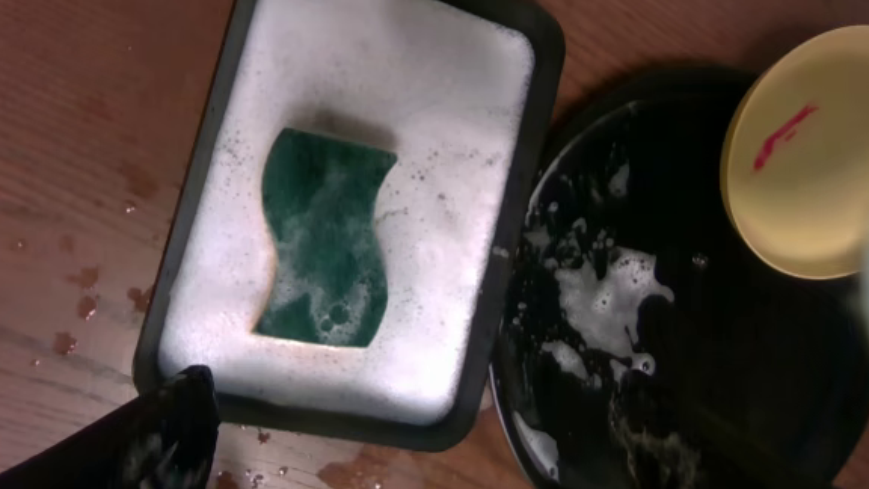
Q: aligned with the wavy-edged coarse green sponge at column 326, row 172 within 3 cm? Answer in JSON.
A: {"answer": false}
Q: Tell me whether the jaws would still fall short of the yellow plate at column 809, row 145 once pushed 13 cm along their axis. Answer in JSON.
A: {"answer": true}
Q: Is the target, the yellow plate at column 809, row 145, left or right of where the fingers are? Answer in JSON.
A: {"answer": "right"}
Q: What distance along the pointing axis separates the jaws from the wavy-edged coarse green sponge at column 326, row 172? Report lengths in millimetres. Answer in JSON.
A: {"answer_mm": 190}
